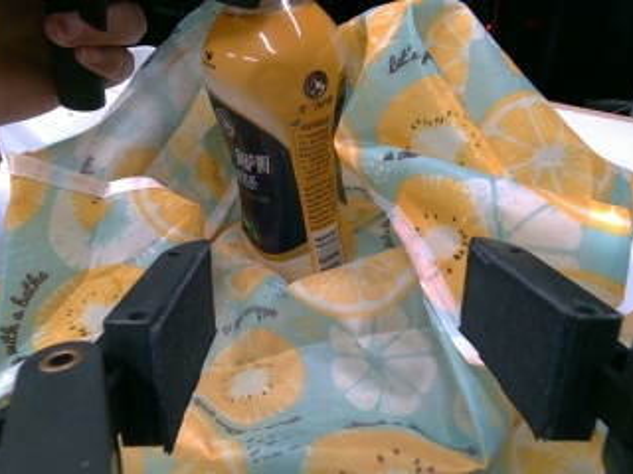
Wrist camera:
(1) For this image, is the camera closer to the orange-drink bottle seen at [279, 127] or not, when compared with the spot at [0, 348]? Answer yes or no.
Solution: no
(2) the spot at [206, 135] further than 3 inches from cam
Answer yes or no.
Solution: yes
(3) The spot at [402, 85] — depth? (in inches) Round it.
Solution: Estimated at 6 inches.
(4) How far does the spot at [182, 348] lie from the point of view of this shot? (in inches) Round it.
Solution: About 3 inches.
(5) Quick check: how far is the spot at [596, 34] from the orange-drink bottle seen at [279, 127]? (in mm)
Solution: Approximately 1962 millimeters.
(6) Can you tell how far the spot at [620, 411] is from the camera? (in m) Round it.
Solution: Approximately 0.06 meters.
